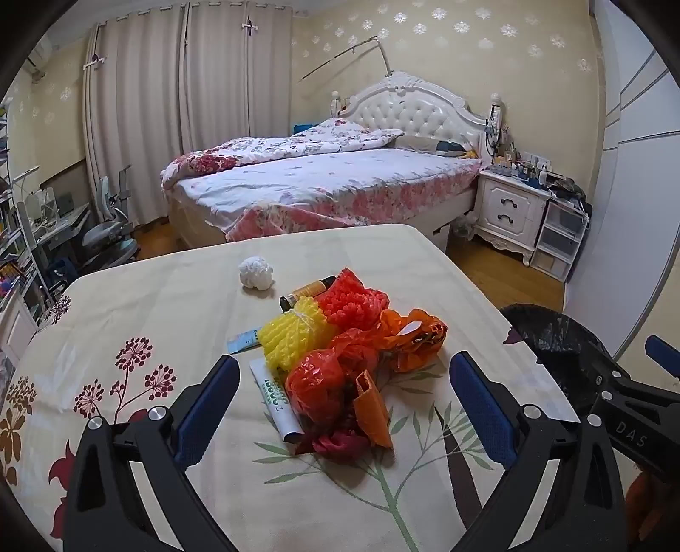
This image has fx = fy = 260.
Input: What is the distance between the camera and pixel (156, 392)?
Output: approximately 0.187 metres
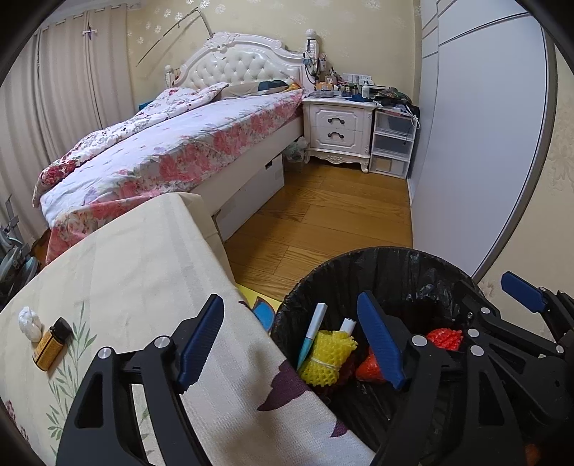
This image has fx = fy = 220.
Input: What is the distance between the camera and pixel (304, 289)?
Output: approximately 0.259 metres
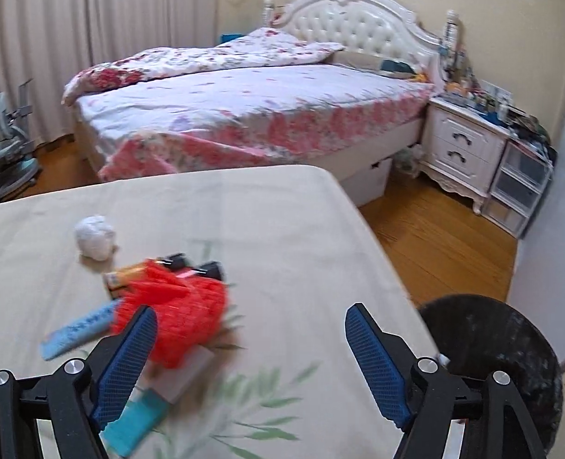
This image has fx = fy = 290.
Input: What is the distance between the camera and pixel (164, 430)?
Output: approximately 0.131 metres
